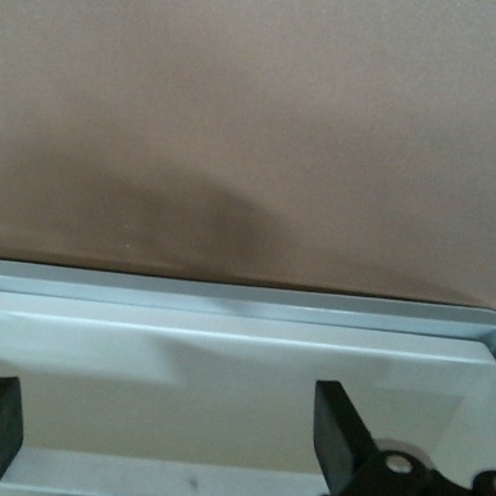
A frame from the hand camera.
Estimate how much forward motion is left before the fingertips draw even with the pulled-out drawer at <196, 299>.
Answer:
Approximately 3.6 cm.
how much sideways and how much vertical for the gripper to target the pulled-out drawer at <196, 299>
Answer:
Right by 0.9 cm, up by 2.8 cm.
